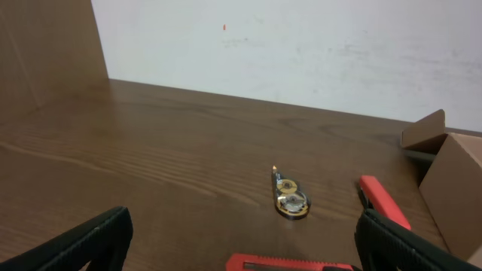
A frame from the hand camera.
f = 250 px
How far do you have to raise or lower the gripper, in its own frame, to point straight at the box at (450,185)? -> The gripper should go 11.6 centimeters down.
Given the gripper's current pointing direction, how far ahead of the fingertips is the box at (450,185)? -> About 17.3 centimeters, forward only.
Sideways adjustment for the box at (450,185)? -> Probably 25.9 centimeters to the right.
